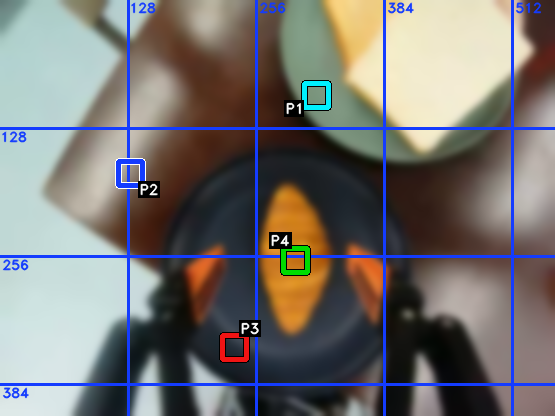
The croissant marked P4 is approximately 6.5 cm in width.
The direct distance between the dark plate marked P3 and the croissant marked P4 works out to 12.9 cm.
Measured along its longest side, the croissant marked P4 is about 14.1 cm.
